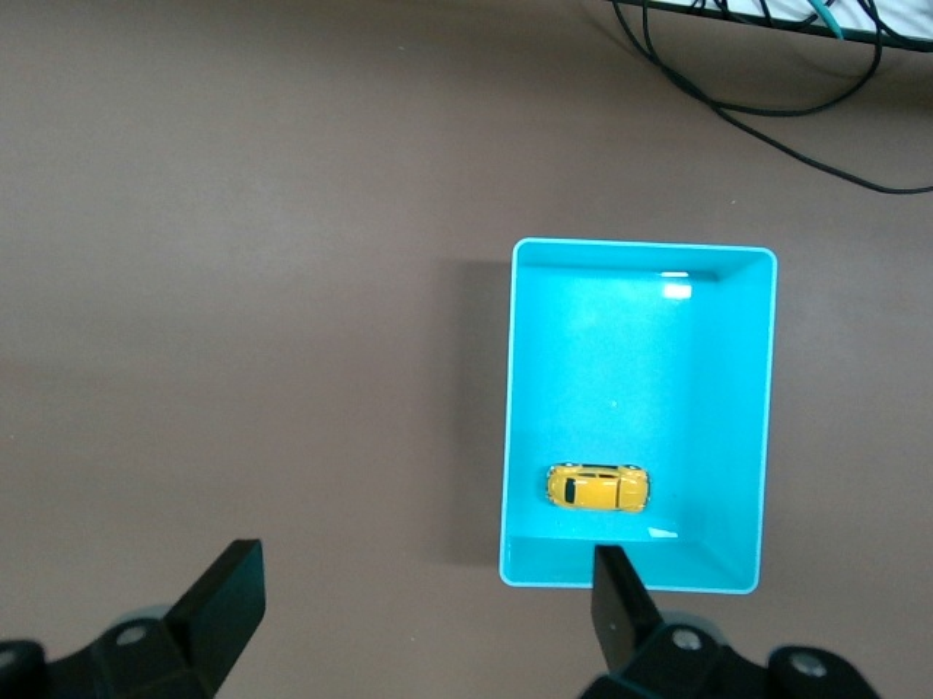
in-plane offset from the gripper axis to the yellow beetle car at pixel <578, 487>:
126 millimetres right, 128 millimetres down
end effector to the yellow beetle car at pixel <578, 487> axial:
406 millimetres
